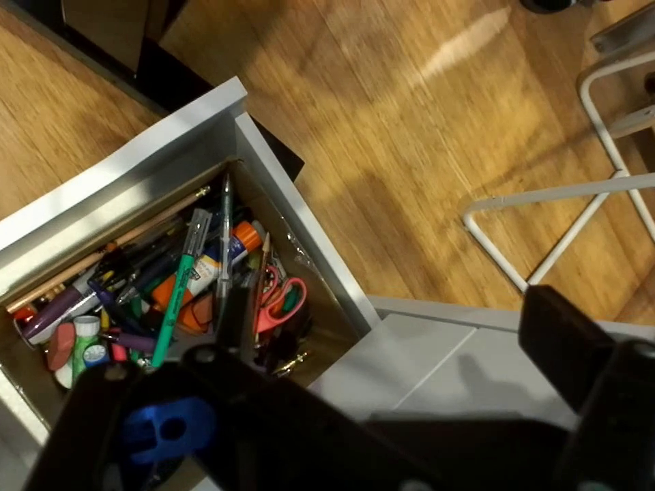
The camera sees the pink eraser @ (60, 346) at a depth of 36.7 cm.
The nearer to the camera, of the glue stick @ (203, 270) and the spot at pixel (546, 220), is the glue stick @ (203, 270).
The distance from the cardboard box @ (331, 301) to the green marker @ (177, 301) is 13.1 cm.
Subtracting the depth of the pulled-out drawer @ (23, 218) from that of the cardboard box @ (331, 301) gives 11.1 cm.
Along the camera's viewing axis, the spot at pixel (266, 121) is 90.2 cm out.
